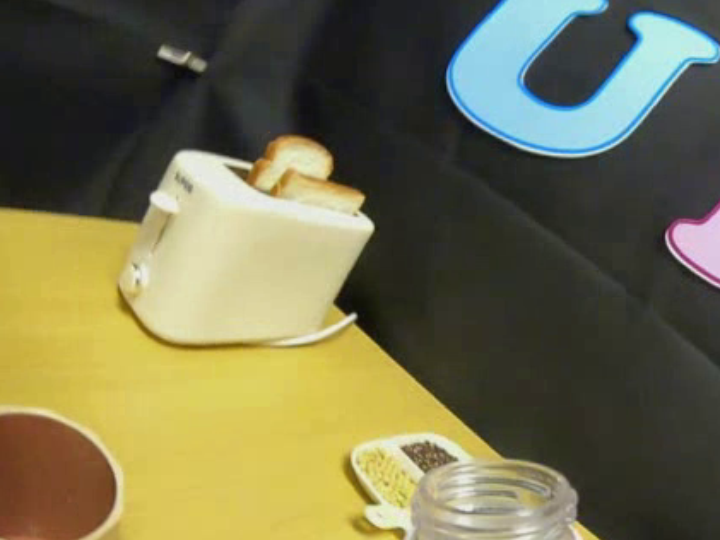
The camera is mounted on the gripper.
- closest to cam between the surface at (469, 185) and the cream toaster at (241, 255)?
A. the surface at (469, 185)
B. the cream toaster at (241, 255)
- B
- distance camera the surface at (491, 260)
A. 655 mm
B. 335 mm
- A
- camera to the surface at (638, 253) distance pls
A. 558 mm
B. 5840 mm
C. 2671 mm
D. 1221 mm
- A
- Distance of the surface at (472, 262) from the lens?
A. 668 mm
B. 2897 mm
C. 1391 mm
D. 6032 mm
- A
